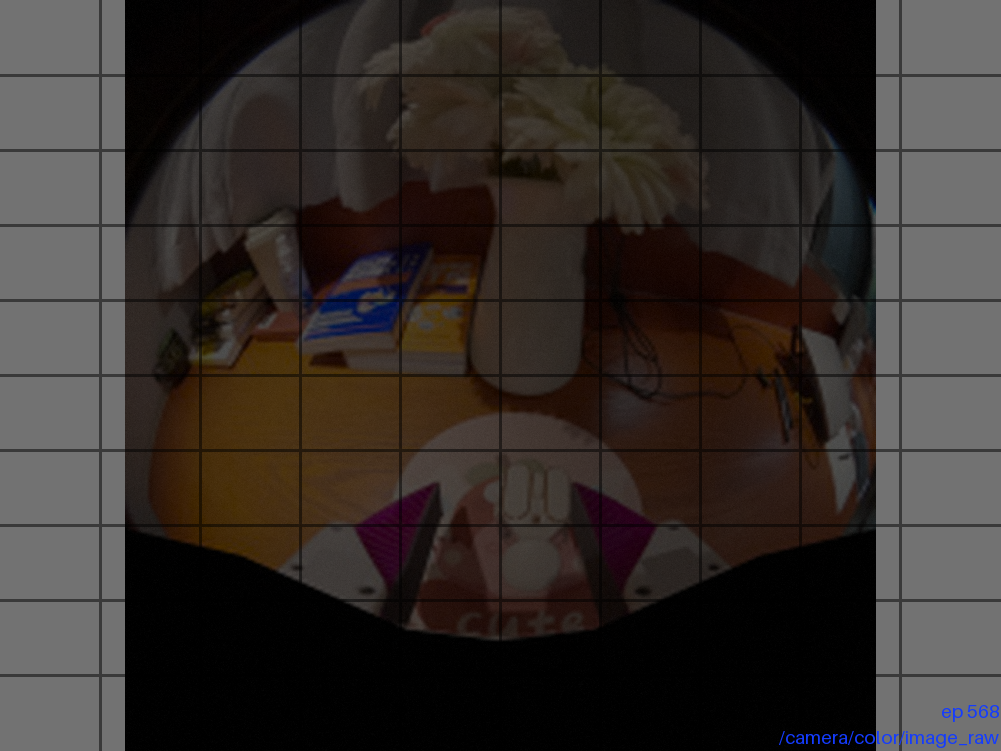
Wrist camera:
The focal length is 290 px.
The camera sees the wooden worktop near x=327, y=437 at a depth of 0.273m.
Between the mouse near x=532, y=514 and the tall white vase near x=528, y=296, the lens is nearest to the mouse.
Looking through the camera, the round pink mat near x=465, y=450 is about 0.271m away.
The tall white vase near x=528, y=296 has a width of 0.096m.
